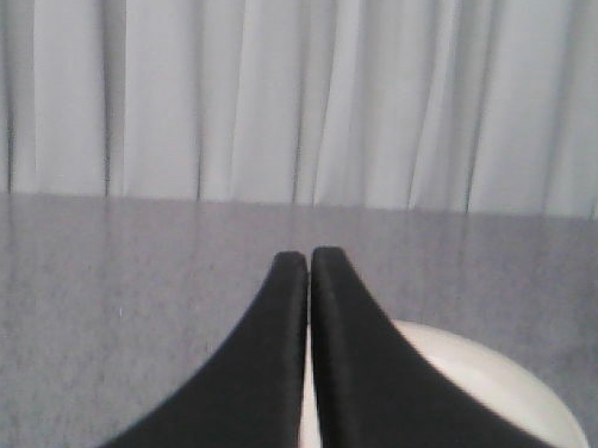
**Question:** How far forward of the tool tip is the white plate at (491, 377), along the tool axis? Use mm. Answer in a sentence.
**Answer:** The forward offset of the white plate at (491, 377) from the gripper's fingertips along the gripper's pointing direction is 198 millimeters.

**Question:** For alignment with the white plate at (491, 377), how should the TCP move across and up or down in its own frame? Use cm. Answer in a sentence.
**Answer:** Aligning the claw with the white plate at (491, 377) in the gripper's frame takes 12.1 centimeters to the right and 21.5 centimeters down.

